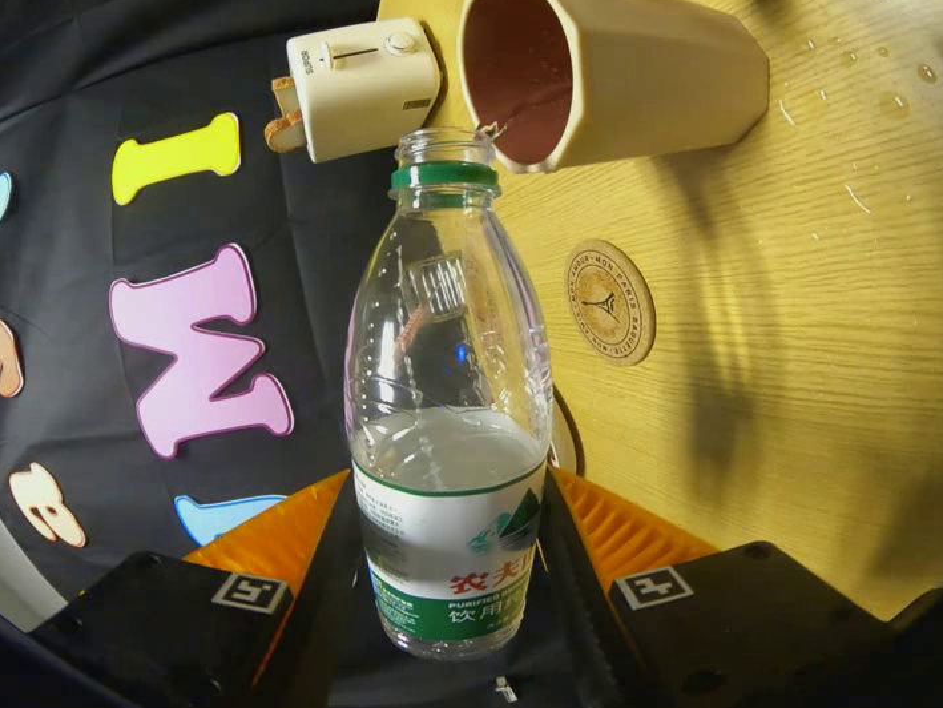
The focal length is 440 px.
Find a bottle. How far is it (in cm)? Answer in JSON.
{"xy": [447, 358], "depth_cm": 10.2}
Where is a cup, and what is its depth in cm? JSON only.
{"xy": [612, 72], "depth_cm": 9.0}
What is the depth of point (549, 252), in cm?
33.2
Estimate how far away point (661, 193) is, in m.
0.205
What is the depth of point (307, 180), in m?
0.680
